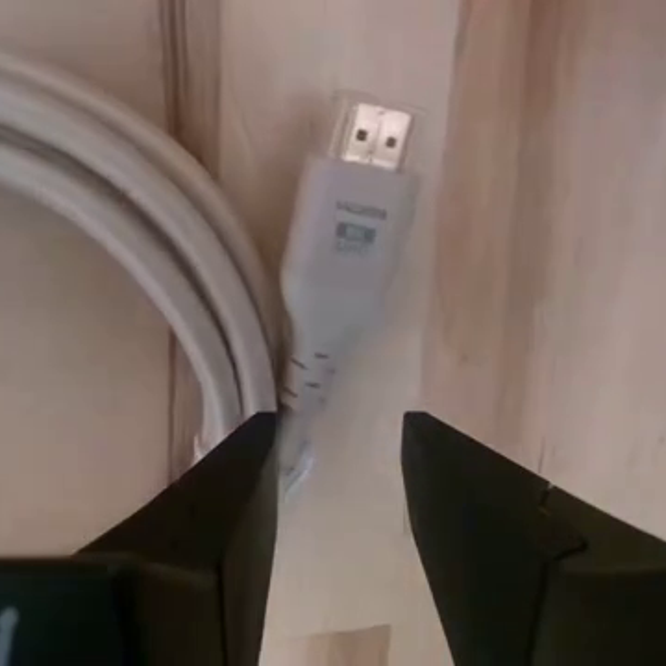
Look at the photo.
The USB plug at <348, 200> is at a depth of 10 cm.
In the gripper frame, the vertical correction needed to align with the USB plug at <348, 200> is 4 cm up.
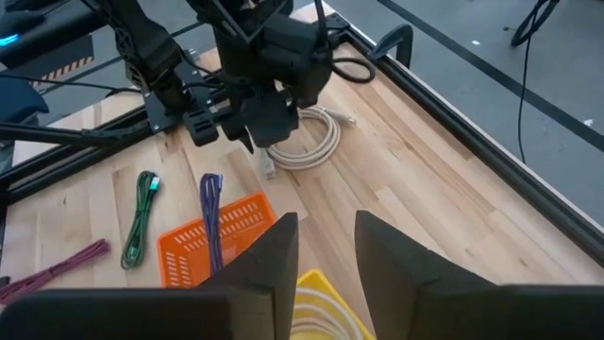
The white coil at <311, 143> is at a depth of 51 cm.
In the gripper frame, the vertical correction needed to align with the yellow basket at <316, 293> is 18 cm down.
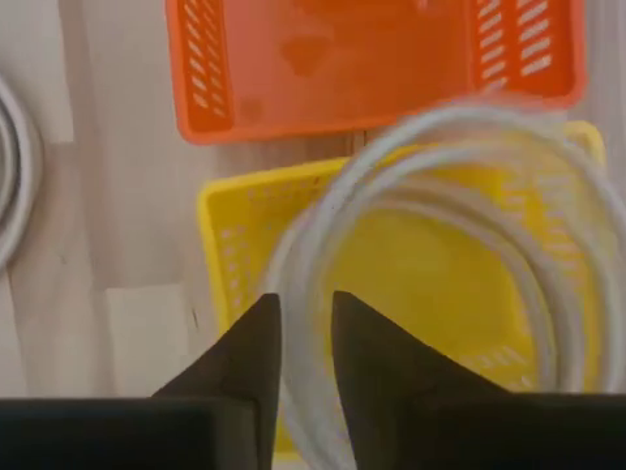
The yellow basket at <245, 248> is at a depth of 20 cm.
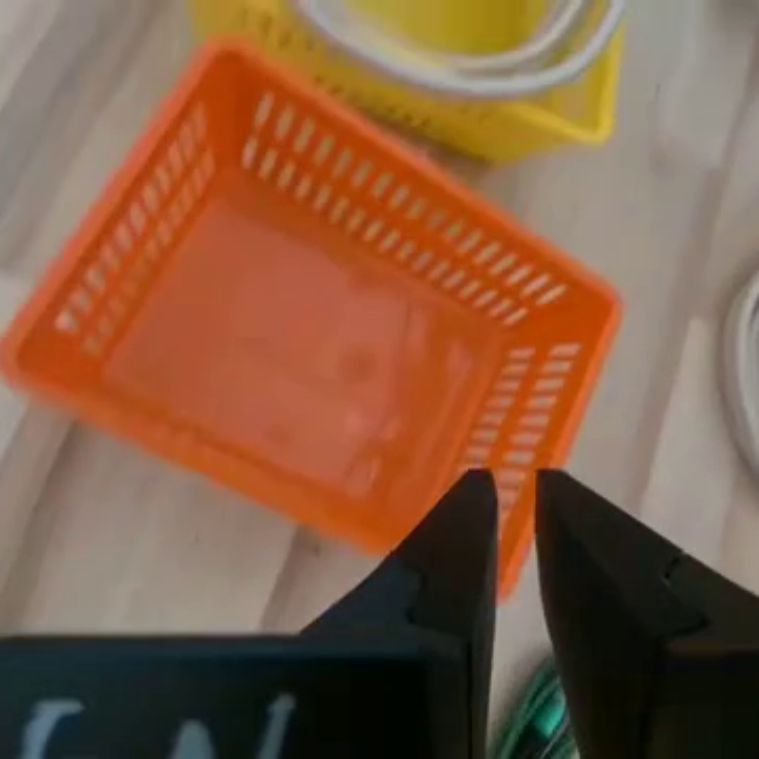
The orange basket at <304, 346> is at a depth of 24 cm.
